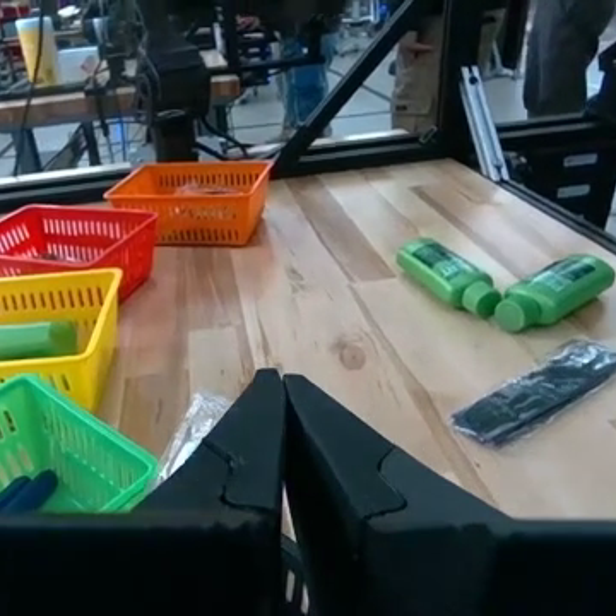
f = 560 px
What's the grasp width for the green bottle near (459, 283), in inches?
About 1.6 inches.
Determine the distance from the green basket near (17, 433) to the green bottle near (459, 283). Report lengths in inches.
About 14.2 inches.
